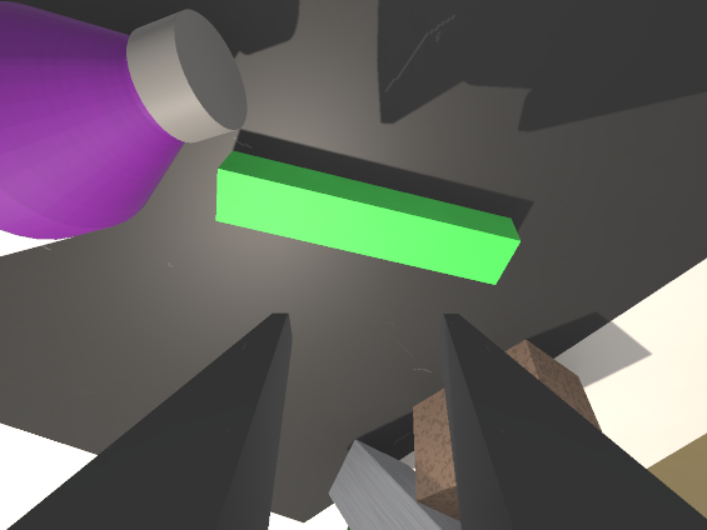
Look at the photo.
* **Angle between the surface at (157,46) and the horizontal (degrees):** 42
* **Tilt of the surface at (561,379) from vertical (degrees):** 0
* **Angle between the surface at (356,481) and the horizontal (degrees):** 90
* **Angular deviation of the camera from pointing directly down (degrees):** 40
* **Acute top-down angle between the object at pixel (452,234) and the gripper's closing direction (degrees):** 13
